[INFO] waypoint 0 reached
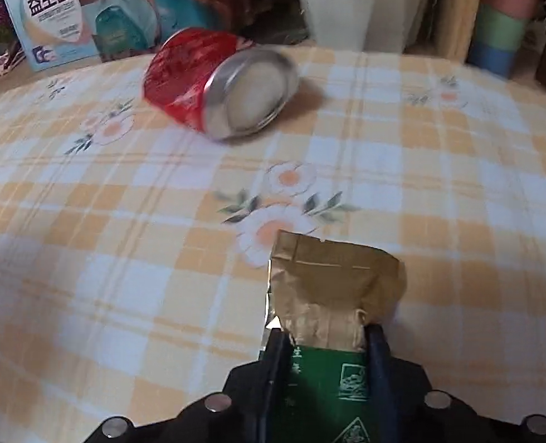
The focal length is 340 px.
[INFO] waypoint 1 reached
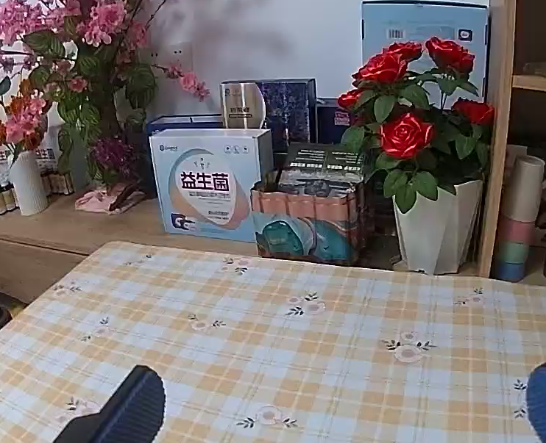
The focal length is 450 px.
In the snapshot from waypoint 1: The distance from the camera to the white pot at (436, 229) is 0.752 m.
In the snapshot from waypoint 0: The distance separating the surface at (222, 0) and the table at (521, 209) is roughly 0.347 m.
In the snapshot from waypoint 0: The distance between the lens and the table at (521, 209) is 0.161 m.
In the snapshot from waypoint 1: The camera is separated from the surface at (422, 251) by 0.785 m.
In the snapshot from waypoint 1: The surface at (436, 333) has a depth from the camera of 0.611 m.
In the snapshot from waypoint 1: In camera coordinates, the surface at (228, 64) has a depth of 1.165 m.
